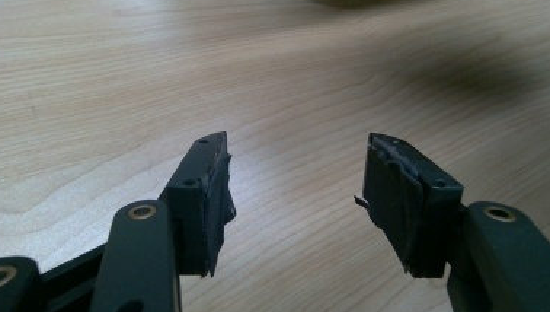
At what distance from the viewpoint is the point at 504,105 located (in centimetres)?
25.1

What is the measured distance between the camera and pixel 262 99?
193 millimetres

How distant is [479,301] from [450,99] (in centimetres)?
20.6

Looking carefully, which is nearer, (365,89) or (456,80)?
(365,89)

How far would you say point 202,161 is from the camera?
8.6 cm

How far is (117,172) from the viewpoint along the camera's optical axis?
0.152m

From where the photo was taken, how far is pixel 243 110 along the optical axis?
7.34 inches

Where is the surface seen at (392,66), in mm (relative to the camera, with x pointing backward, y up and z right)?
(-236, 67, 87)

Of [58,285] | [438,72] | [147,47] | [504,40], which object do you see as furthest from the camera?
[504,40]

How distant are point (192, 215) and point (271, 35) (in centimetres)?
17.4

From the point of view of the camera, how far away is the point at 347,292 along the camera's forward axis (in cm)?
15.8

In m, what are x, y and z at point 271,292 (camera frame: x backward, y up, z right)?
(-0.149, -0.064, -0.002)

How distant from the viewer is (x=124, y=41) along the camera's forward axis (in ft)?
0.607

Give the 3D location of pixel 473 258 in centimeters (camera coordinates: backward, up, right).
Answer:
(-6.5, -2.1, 4.0)

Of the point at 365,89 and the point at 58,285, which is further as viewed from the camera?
the point at 365,89

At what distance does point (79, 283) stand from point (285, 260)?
0.349 feet

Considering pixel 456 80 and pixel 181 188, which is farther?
pixel 456 80

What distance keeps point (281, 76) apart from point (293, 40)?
35 millimetres

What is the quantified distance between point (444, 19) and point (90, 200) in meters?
0.307

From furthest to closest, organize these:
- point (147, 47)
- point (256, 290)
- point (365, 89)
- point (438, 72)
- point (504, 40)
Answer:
point (504, 40), point (438, 72), point (365, 89), point (147, 47), point (256, 290)

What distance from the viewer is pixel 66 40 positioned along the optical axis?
0.175 meters

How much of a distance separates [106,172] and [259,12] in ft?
0.496

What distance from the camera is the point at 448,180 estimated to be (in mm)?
76
